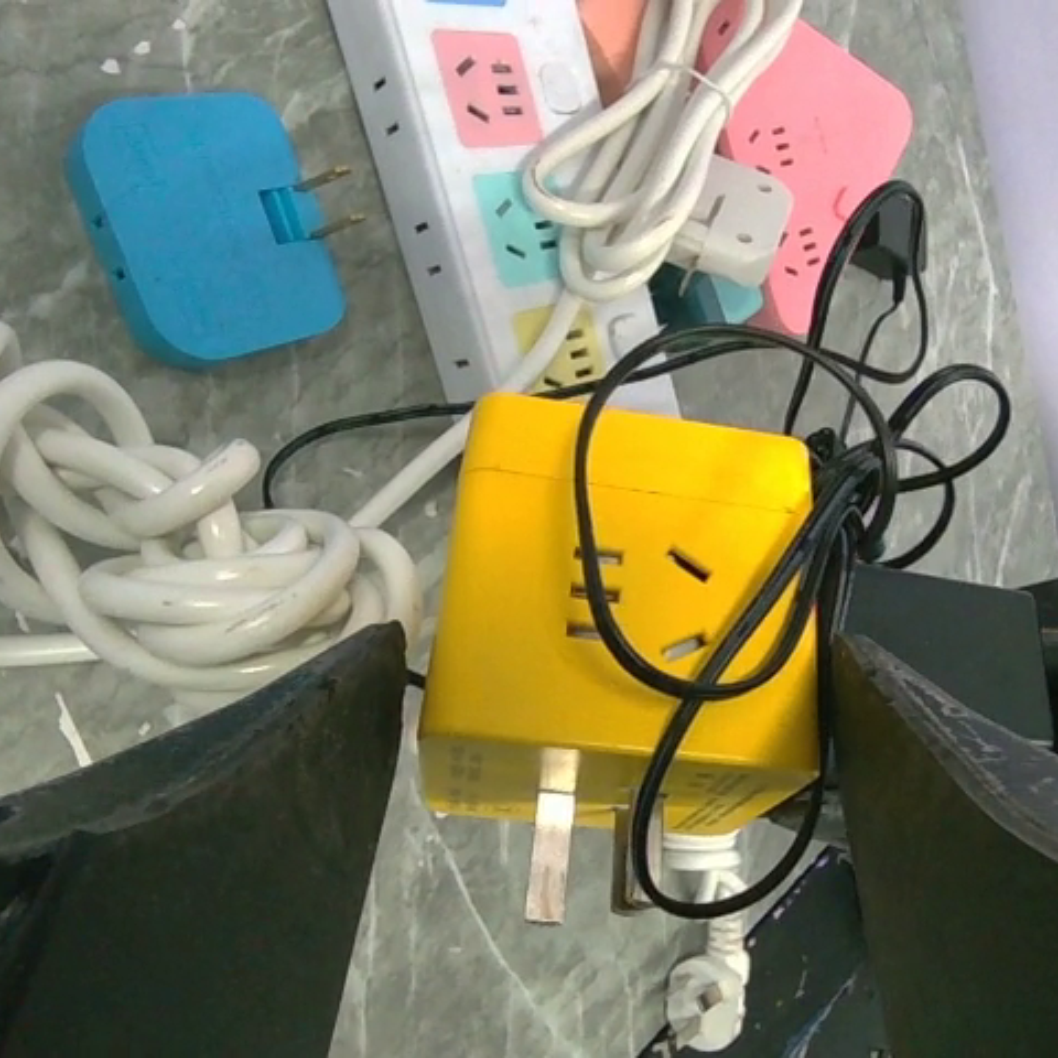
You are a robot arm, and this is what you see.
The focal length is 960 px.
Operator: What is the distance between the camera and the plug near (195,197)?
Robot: 9.4 in
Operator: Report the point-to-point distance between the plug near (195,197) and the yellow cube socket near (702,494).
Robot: 6.7 in
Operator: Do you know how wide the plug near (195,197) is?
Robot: 2.3 in
